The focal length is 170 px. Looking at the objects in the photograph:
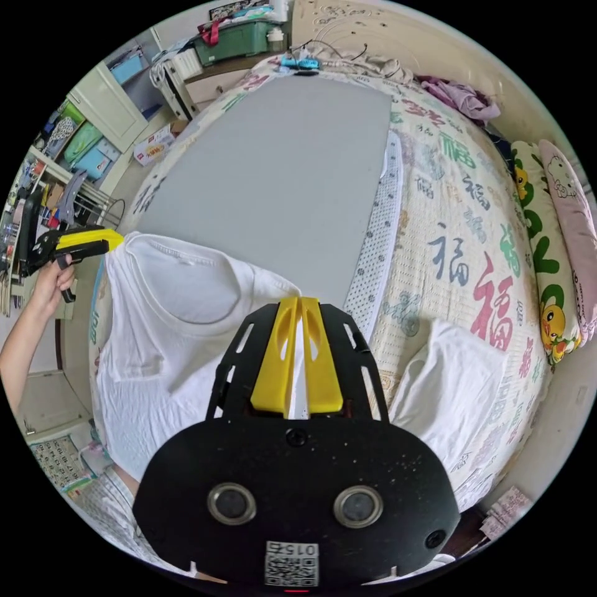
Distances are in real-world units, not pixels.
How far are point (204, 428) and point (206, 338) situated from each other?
0.20 metres

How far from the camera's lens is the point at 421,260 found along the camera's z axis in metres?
0.23

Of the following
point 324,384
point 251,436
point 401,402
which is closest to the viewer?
point 251,436

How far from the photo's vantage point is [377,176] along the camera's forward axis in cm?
23.4

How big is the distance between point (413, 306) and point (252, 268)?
0.755 feet

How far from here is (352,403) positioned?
0.188 ft

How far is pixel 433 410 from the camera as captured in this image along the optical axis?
180mm

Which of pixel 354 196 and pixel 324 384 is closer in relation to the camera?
pixel 324 384

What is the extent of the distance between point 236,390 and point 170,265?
0.26 meters

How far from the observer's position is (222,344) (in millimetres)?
218

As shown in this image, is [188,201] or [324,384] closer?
[324,384]

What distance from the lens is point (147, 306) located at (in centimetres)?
22.4

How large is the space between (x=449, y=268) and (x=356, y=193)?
196 millimetres

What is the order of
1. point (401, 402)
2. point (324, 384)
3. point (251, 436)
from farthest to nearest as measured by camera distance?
1. point (401, 402)
2. point (324, 384)
3. point (251, 436)

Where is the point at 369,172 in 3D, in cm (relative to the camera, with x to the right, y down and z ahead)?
(11.8, -22.0, 23.5)

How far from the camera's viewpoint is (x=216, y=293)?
0.22 m

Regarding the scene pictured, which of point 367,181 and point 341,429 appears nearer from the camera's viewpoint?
point 341,429

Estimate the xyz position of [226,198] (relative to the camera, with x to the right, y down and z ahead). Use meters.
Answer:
(-0.117, -0.165, 0.236)

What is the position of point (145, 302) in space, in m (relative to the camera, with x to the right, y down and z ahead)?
(-0.257, 0.001, 0.224)

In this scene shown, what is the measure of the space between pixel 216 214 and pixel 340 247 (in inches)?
7.69

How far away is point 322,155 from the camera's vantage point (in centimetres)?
23.9

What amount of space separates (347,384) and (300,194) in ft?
0.84

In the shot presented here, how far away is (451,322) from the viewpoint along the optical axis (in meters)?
0.21
